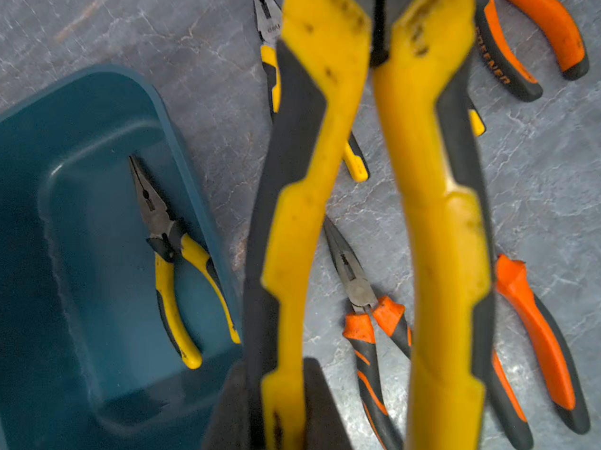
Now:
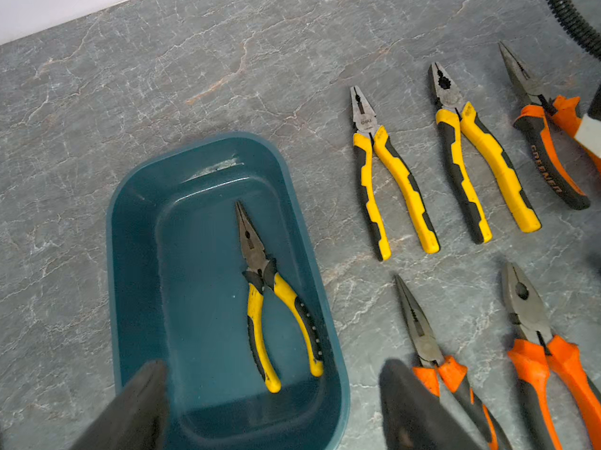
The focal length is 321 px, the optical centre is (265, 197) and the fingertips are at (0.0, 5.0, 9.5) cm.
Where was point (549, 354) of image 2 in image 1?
[494, 277]
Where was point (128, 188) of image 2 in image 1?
out of view
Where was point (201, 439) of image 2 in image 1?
[123, 428]
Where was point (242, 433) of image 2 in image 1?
[167, 414]
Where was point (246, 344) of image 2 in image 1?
[159, 321]
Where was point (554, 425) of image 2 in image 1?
[498, 352]
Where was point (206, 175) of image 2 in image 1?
[85, 129]
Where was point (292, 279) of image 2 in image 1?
[202, 238]
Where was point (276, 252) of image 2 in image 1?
[182, 210]
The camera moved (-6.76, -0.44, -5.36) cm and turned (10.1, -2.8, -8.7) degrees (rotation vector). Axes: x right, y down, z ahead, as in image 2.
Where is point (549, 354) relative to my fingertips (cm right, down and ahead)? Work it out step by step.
Same point in image 1: (494, 277)
Lens distortion: small
Corrected for the turn = (494, 277) rotated by (-10.1, 2.8, 8.7) degrees = (516, 385)
Parallax in x = 516 - 549 = -33 px
Pixels from centre = 516 - 265 = 251 px
Depth = (focal length · move right - pixels from centre · move ahead) / parallax = (321 · (-6.76) - 251 · (-5.36)) / (-33) = (-2169.96 - (-1345.36)) / (-33) = -824.6 / (-33) = 25.0 cm
Right of the camera ≈ 22.2 cm
Down from the camera ≈ 11.5 cm
From the fingertips = (right, down, depth) - fingertips = (22.2, 11.5, 25.0) - (0.0, 5.0, 9.5) = (22.2, 6.5, 15.5) cm
If I closed now, would that point be between the fingertips? no
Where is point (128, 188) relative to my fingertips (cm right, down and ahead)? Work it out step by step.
Same point in image 1: out of view, so can't triangulate
Depth by eye ≈ 29.5 cm
Right of the camera = (x - centre x) · depth / focal length = (128 - 265) · 29.5 / 321 = -12.6 cm
Down from the camera = (y - centre y) · depth / focal length = (188 - 197) · 29.5 / 321 = -0.8 cm
From the fingertips = (right, down, depth) - fingertips = (-12.6, -0.8, 29.5) - (0.0, 5.0, 9.5) = (-12.6, -5.8, 20.0) cm
If I closed now, would that point be between the fingertips? no
